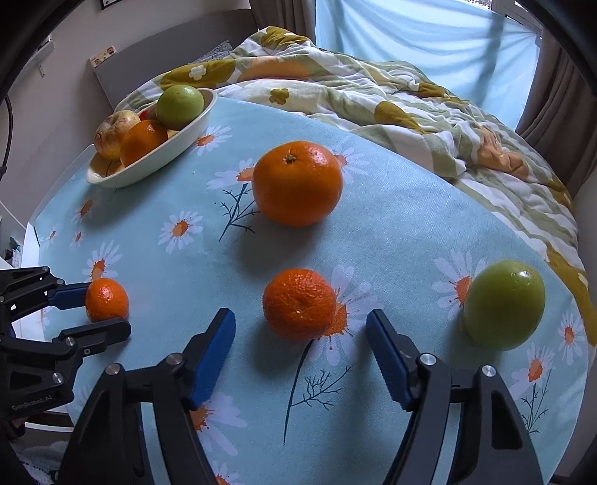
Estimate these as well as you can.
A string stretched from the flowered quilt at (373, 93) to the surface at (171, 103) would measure 59 centimeters.
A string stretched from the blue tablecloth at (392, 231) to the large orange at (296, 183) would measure 7 centimeters.
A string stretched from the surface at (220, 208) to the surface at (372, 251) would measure 12 centimeters.
